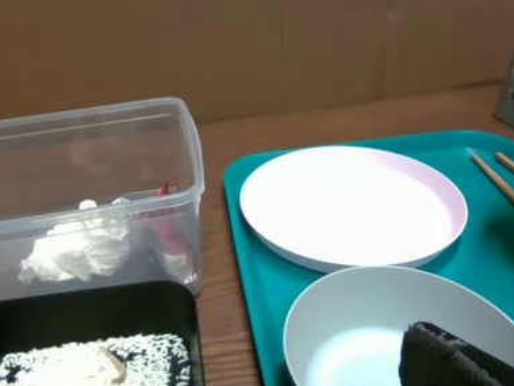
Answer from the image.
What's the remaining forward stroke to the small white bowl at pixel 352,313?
0.138 m
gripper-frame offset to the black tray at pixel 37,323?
left by 0.102 m, then down by 0.136 m, then forward by 0.147 m
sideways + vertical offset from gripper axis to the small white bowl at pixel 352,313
right by 0.099 m, then down by 0.119 m
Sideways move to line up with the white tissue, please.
left by 0.071 m
